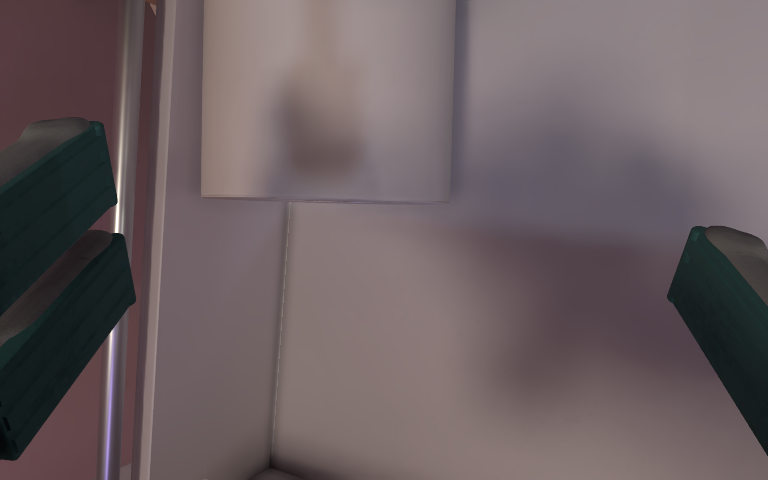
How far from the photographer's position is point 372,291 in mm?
332

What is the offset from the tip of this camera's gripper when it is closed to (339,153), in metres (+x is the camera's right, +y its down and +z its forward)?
(-0.019, -0.031, 0.090)

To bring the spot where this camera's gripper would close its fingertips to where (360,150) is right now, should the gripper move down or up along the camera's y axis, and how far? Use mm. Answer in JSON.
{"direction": "up", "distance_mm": 33}

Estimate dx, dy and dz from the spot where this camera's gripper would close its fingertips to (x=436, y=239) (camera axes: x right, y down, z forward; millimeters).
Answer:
(24, 0, 182)

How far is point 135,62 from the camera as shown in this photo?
0.253 metres

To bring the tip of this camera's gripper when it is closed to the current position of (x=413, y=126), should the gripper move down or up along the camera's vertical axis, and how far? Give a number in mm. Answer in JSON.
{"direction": "up", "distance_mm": 43}

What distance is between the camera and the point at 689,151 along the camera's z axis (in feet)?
0.856

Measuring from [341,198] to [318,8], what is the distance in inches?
2.71

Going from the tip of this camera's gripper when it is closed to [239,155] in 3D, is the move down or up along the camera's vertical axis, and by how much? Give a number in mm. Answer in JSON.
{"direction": "up", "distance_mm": 32}

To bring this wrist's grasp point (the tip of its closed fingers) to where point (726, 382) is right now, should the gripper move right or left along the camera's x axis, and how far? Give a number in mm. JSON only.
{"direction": "right", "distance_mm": 58}

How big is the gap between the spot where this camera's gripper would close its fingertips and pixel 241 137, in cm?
11.9

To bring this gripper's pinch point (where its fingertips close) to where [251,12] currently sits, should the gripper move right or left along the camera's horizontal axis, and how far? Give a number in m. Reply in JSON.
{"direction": "left", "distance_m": 0.052}

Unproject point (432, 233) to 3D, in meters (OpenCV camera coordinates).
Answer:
(0.025, -0.003, 0.316)

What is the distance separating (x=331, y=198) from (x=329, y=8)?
0.068 m

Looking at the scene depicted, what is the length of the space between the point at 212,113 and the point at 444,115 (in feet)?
0.308

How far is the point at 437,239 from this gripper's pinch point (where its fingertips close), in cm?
18.3

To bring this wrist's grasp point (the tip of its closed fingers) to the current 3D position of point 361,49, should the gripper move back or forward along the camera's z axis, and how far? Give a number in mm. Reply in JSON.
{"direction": "forward", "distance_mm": 90}

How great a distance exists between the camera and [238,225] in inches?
12.56

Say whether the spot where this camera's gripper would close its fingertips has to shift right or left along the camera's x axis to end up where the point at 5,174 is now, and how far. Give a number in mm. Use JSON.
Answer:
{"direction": "left", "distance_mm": 64}

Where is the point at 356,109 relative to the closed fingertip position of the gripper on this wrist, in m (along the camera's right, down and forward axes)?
(-0.013, -0.047, 0.091)
